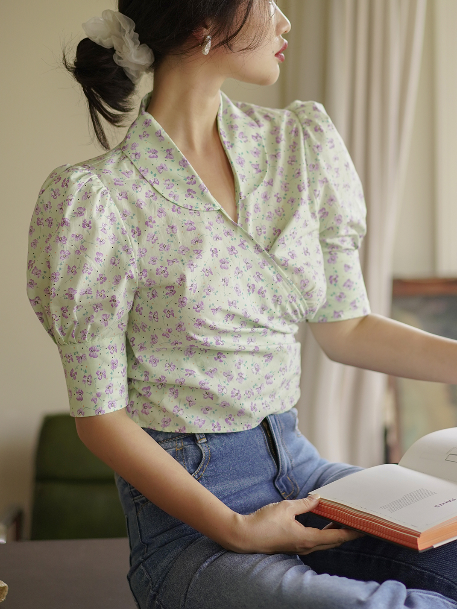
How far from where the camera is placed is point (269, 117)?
137 cm

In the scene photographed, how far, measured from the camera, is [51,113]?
229 cm

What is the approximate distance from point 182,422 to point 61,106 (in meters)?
1.43

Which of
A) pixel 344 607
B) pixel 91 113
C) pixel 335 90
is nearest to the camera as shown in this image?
pixel 344 607

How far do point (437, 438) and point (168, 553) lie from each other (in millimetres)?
441

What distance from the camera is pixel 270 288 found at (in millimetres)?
1223

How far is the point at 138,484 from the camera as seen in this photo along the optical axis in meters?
1.11

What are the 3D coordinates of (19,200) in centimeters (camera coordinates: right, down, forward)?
(-63, -32, 231)

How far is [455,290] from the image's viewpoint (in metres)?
2.14

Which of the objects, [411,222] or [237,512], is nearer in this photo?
[237,512]

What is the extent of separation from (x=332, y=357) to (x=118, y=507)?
102 centimetres

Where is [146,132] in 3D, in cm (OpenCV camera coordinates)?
(-13, -28, 123)

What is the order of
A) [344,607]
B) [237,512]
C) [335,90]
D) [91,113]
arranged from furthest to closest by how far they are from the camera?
[335,90]
[91,113]
[237,512]
[344,607]

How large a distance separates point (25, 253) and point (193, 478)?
1.43 meters

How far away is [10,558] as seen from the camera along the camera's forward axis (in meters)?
1.57

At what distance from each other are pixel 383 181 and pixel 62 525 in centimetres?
131

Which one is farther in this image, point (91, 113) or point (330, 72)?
point (330, 72)

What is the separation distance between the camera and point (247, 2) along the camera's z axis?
45.9 inches

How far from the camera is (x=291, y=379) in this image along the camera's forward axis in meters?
1.28

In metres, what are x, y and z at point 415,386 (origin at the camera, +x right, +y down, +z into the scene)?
(0.52, 0.23, 2.11)

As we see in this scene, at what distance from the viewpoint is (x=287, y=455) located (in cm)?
124

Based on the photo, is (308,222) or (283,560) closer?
(283,560)

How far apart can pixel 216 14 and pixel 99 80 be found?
23 cm
